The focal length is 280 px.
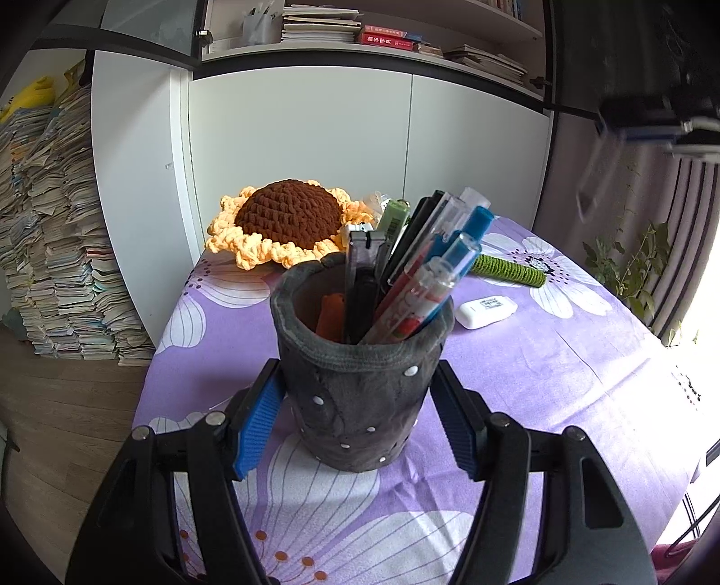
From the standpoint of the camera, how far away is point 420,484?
0.12 meters

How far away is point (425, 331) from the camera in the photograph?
0.09 metres

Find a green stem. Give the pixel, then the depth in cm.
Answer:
(509, 270), 29.9 cm

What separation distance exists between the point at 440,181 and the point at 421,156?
93mm

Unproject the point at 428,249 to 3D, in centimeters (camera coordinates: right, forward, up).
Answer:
(2.0, 8.0, 1.3)

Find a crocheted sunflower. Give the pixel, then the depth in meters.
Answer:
(288, 221), 0.274 meters

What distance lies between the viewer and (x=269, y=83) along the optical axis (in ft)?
1.45

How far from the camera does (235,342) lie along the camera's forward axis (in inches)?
8.24

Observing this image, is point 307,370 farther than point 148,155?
No

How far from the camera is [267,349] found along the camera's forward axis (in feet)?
0.68

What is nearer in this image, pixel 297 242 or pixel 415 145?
pixel 297 242

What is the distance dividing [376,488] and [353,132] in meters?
0.65

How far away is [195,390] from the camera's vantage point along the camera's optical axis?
16.4cm

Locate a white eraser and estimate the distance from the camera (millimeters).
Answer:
(486, 312), 228 millimeters

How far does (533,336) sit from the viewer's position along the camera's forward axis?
0.23 meters

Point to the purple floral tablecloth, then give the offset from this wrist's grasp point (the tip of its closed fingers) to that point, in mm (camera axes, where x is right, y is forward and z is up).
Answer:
(540, 383), offset (146, 52, -38)

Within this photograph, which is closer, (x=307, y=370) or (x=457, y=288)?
(x=307, y=370)

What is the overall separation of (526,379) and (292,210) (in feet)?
0.90

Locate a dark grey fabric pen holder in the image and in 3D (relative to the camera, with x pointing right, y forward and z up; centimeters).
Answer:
[360,396], at (0.0, 8.7, -3.4)

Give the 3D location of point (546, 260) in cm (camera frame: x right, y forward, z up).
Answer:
(29.9, 37.4, 5.5)

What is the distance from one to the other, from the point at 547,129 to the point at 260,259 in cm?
96.2

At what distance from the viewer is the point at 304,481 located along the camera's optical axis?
0.12 metres
